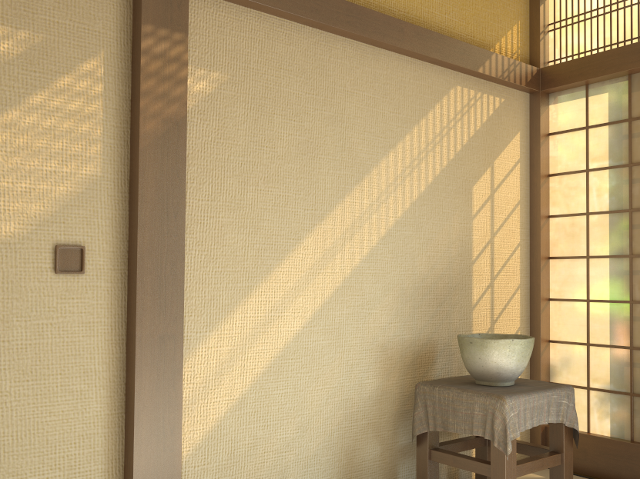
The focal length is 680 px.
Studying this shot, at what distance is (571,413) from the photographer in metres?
3.11

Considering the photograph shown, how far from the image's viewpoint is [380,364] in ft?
10.8

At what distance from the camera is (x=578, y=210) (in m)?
3.94

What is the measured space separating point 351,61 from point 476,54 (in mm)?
860

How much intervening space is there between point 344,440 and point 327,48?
5.96 feet

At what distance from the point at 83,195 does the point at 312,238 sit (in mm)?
1024

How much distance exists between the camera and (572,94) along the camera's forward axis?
13.2ft

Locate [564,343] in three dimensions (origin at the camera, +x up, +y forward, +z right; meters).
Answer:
(-0.61, 3.96, 1.43)

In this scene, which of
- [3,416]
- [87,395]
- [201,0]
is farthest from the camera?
[201,0]

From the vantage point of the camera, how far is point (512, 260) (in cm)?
397

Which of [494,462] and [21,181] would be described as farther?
[494,462]

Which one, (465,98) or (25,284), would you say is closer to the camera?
(25,284)

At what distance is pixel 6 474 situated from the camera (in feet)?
7.38

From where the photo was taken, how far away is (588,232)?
12.7 ft

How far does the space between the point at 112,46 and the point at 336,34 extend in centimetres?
109

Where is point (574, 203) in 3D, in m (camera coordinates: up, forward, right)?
(0.21, 3.97, 1.49)

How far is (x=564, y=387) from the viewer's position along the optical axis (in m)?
3.11

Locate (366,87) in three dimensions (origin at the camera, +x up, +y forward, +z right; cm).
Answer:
(73, 331, 22)

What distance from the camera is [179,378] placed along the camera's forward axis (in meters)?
2.56

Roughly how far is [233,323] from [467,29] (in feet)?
7.09

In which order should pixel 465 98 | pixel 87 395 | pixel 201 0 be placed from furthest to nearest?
pixel 465 98 → pixel 201 0 → pixel 87 395

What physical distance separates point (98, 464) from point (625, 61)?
325cm

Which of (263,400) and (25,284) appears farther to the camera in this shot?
(263,400)
